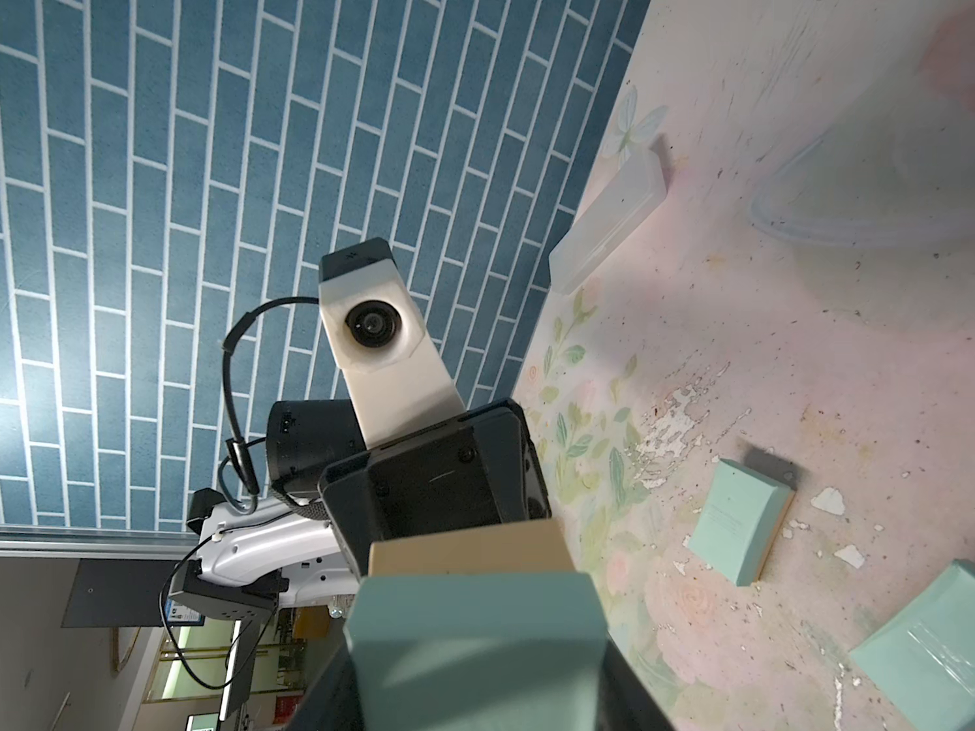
**From fingertips to the mint-green lift-off lid box @ (748, 501), what's the distance? Reply in plain English.**
The mint-green lift-off lid box @ (748, 501) sits 33cm from the gripper's fingertips.

